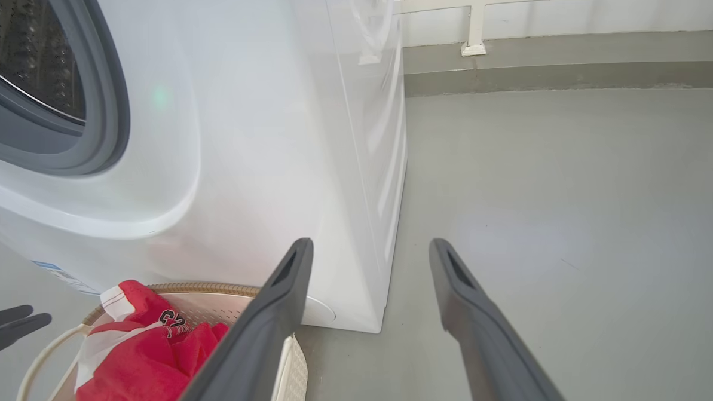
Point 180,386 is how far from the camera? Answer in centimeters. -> 29.0 cm
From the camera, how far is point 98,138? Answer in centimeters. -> 24.6 cm
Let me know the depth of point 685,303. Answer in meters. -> 0.368 m
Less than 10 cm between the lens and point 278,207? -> nope
